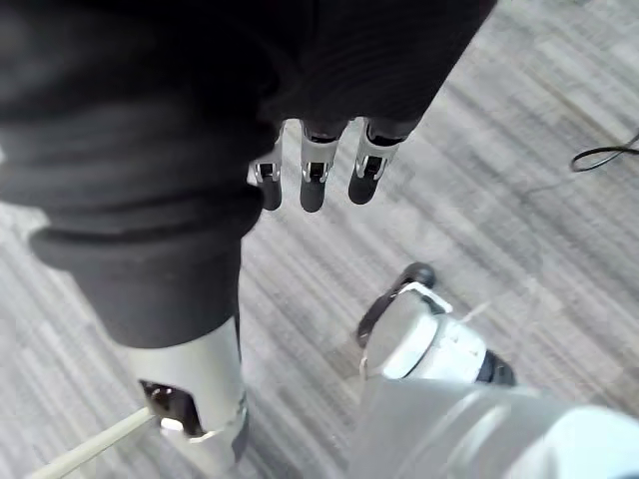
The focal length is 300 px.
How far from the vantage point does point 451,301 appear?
0.559 m

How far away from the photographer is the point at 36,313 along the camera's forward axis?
30.28 inches

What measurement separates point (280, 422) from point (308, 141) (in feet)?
1.994

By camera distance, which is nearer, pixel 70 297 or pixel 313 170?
pixel 313 170

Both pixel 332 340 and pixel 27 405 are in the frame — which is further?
pixel 27 405

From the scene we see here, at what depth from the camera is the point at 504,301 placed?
0.547 metres

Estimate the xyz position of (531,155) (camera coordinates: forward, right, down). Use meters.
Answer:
(0.550, 0.402, -0.174)

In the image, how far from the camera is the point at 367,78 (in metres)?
0.065

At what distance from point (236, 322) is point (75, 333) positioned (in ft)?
2.887

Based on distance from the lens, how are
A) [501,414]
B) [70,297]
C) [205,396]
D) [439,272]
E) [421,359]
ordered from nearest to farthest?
1. [205,396]
2. [501,414]
3. [421,359]
4. [439,272]
5. [70,297]

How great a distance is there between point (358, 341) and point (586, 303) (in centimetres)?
40.2

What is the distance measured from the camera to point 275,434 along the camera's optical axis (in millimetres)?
603

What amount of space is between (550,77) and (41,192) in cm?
76.3

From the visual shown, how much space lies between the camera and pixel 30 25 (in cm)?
3.2

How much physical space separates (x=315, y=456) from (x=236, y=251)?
656 millimetres

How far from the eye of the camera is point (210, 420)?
6.9 centimetres

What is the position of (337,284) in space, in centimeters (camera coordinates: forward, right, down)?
(59.4, 5.3, 6.8)

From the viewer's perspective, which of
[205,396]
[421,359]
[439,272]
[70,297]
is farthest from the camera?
[70,297]

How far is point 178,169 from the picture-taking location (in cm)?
4.6

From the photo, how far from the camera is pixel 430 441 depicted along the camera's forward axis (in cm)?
18.0

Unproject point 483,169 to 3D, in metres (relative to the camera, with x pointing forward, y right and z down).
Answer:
(0.563, 0.321, -0.151)

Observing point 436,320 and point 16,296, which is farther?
point 16,296

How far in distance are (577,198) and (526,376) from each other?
0.330 meters
